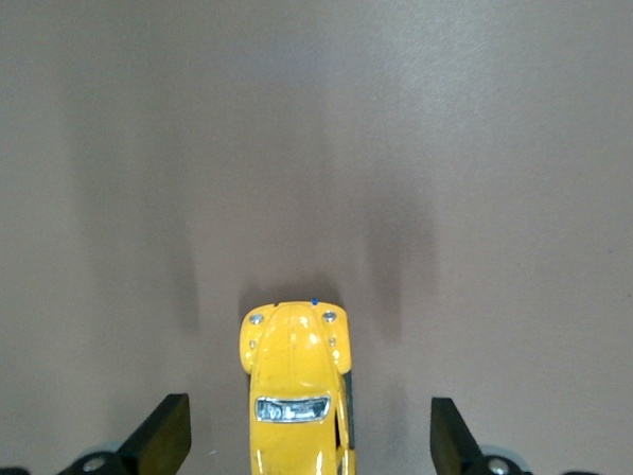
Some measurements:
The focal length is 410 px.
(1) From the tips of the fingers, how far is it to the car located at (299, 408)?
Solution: The gap is 0.2 in.
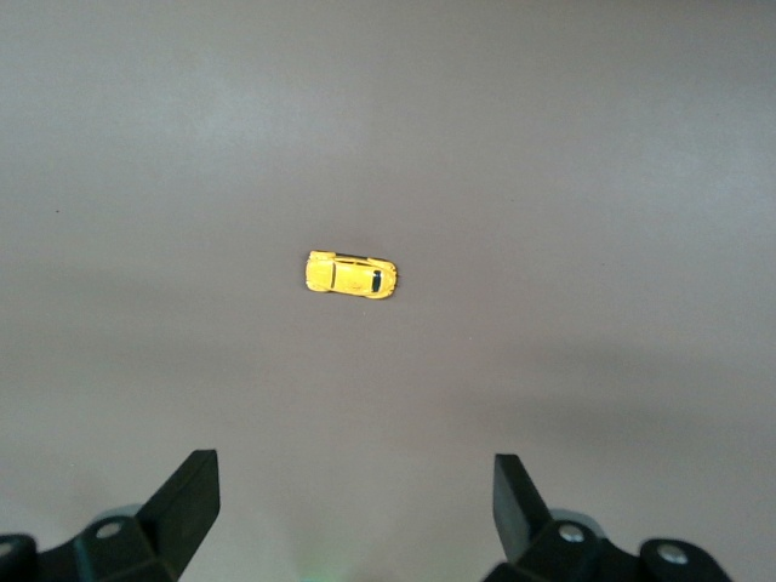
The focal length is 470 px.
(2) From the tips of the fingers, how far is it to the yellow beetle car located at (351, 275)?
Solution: The gap is 15.1 in.
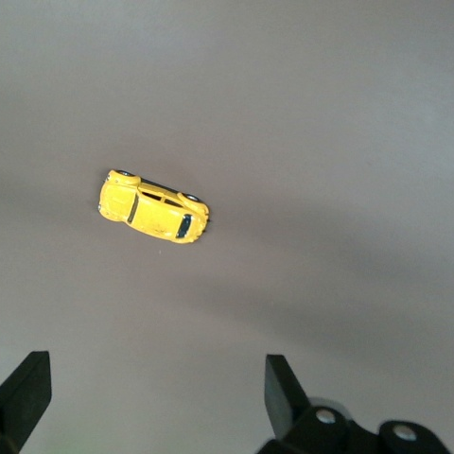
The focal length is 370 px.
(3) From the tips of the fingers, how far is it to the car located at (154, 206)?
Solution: The gap is 7.7 in.
